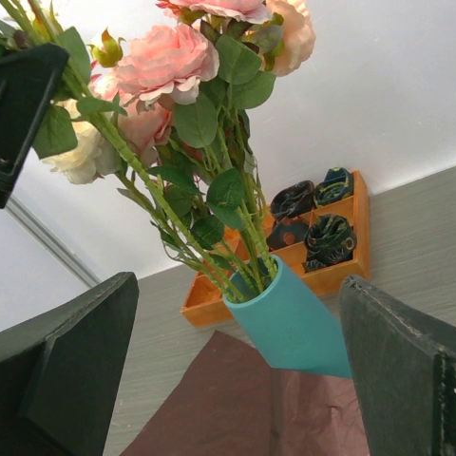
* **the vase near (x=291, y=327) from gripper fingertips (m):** 0.253
